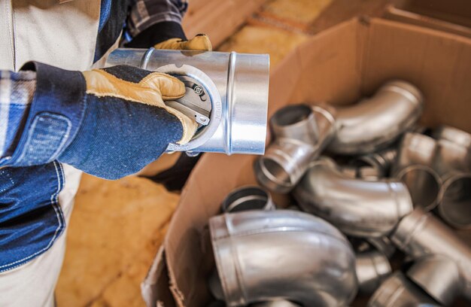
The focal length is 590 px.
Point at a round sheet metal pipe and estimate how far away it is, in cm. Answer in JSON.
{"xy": [215, 95], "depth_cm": 87.3}
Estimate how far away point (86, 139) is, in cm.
76.8
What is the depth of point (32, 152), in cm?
74.6
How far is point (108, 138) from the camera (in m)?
0.782
